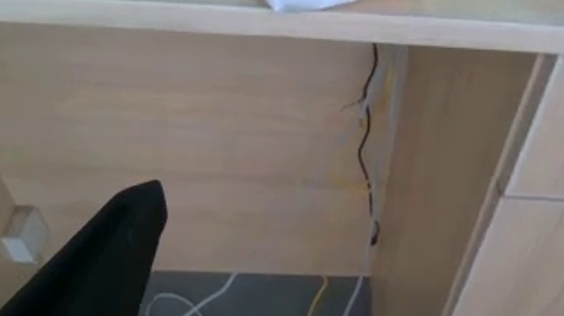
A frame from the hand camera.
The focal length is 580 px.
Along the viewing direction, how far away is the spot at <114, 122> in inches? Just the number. 42
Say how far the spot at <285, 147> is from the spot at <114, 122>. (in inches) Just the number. 12
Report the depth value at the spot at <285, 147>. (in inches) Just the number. 42
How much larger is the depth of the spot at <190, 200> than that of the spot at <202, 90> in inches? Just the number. 7
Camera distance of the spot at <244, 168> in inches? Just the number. 44
